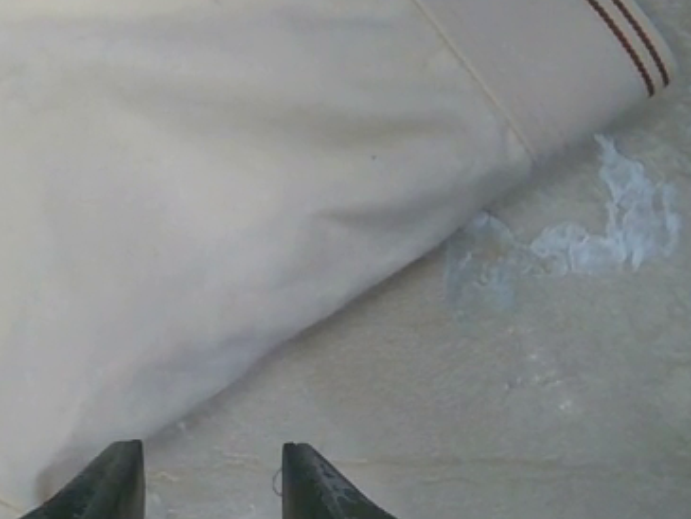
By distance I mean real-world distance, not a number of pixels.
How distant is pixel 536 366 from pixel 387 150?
0.068 meters

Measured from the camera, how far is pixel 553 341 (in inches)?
8.53

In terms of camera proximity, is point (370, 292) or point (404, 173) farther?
point (370, 292)

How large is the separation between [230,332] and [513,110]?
3.35 inches

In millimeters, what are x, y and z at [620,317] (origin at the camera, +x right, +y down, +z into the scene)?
(67, 14, 215)

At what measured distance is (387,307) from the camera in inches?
8.54

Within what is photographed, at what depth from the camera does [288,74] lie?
0.685 feet

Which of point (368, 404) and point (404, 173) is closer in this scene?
point (404, 173)

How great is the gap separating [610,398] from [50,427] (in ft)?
0.466

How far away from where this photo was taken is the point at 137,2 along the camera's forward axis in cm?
20.7

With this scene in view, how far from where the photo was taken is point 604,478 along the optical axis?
0.723 ft

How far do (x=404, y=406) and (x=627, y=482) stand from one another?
0.059m

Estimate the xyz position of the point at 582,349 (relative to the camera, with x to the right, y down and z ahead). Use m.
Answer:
(0.058, 0.022, 0.217)

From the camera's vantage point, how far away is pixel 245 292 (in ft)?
0.657

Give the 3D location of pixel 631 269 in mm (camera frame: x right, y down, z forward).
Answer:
(69, 3, 214)

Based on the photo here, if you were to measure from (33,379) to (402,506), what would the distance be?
0.104 m

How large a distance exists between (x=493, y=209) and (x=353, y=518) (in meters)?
0.125

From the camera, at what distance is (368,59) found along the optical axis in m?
0.207

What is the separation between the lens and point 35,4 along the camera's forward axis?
0.682 ft

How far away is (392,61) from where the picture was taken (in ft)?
0.676
